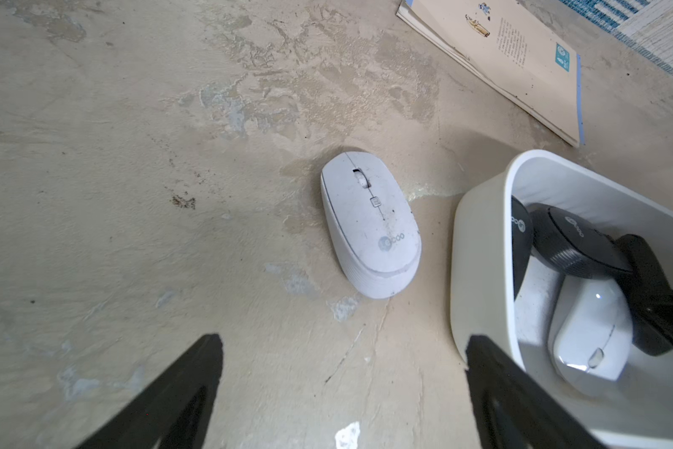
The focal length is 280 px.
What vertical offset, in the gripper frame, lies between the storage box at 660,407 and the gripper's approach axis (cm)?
Target offset 16.5 cm down.

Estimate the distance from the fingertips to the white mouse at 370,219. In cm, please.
Estimated at 9.5 cm.

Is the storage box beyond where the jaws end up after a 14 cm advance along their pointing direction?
No

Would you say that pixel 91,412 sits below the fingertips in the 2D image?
Yes.

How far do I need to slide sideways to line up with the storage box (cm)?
Just about 25.4 cm to the right.

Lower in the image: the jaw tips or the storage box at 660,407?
In the image, the storage box at 660,407 appears lower than the jaw tips.

